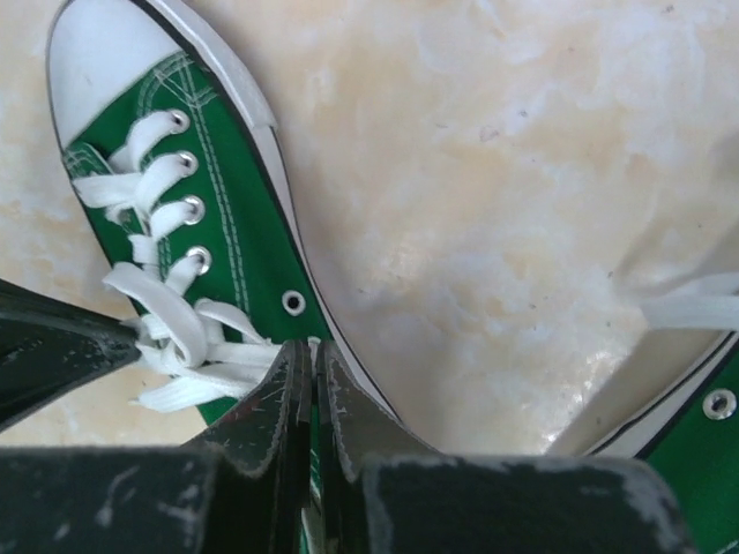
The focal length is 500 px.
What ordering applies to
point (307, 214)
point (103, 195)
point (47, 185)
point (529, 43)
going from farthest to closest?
point (47, 185), point (307, 214), point (529, 43), point (103, 195)

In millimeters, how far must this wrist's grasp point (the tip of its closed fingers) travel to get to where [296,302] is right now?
30

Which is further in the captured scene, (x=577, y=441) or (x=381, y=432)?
(x=577, y=441)

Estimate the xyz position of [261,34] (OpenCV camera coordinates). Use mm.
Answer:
(-46, -104, 209)

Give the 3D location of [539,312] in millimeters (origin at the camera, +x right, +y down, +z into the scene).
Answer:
(63, 13, 193)

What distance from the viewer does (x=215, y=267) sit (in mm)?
161

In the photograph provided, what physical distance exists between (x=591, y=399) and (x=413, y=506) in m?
0.18

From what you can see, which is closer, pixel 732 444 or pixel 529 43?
pixel 732 444

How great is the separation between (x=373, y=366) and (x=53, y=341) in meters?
0.12

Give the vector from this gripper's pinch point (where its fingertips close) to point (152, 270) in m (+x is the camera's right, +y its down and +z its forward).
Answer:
(-0.057, -0.024, 0.016)

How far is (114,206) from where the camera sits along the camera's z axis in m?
0.17

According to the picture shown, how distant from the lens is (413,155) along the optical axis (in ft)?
0.65

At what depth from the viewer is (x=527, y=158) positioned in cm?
19.0

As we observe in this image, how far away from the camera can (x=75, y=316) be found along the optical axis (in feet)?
0.59

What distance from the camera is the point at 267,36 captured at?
20.9 centimetres

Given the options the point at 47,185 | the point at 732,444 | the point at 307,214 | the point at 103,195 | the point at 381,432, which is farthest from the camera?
the point at 47,185

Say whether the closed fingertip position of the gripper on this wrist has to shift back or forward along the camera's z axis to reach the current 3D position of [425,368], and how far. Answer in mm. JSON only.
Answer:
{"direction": "forward", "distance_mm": 57}

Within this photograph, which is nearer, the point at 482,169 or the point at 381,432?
the point at 381,432

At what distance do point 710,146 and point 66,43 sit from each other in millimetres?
238

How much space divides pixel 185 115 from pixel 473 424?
0.525 feet

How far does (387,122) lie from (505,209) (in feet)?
0.19

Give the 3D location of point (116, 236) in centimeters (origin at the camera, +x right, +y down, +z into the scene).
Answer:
(-9.8, -1.6, 18.5)

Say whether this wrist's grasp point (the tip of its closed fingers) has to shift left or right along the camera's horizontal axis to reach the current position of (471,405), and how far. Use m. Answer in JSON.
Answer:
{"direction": "right", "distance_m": 0.057}

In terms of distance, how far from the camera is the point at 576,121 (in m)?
0.19

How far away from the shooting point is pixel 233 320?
157 millimetres

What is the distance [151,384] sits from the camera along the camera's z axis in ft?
0.77
